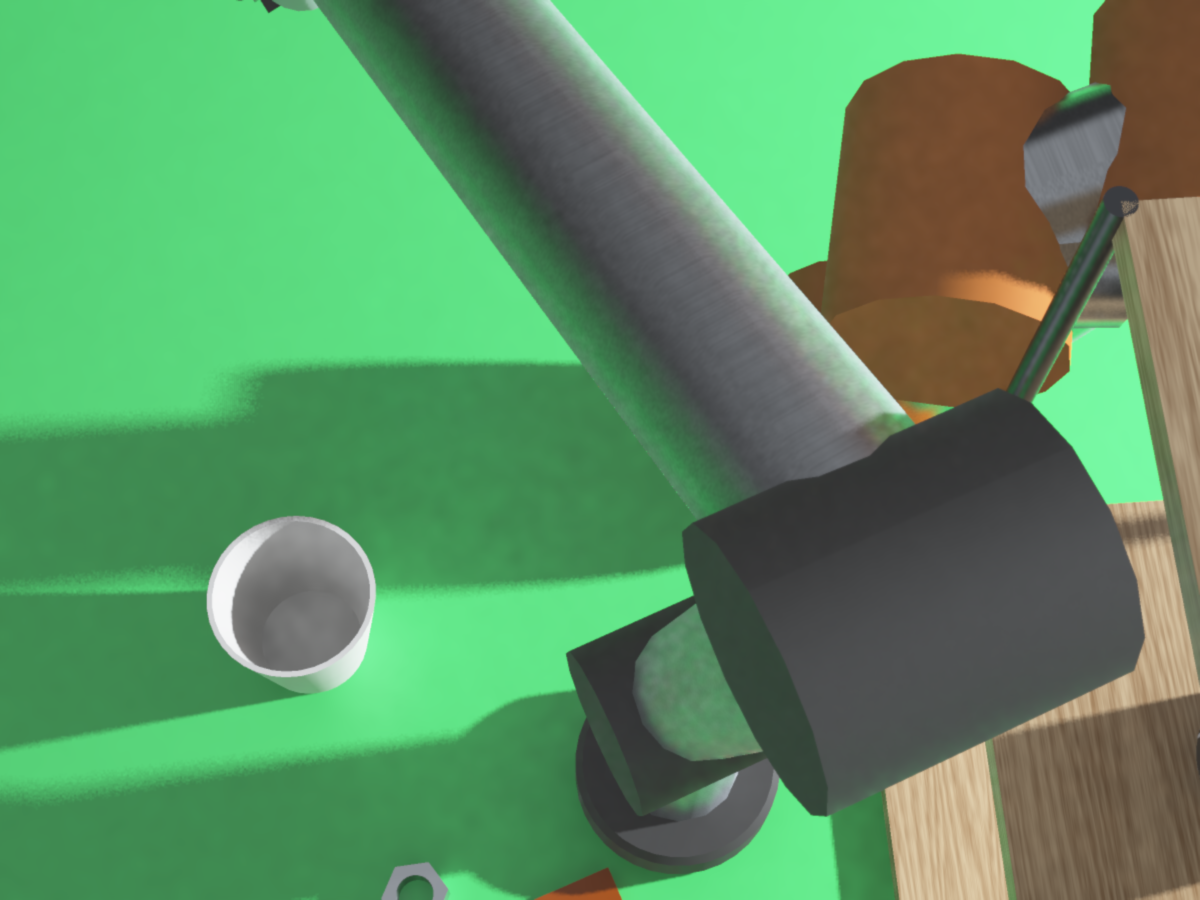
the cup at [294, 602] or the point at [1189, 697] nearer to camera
point at [1189, 697]

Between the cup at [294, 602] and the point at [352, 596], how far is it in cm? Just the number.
4.0

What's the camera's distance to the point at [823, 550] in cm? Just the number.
48.5

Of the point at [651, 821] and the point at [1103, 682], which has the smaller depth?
point at [1103, 682]

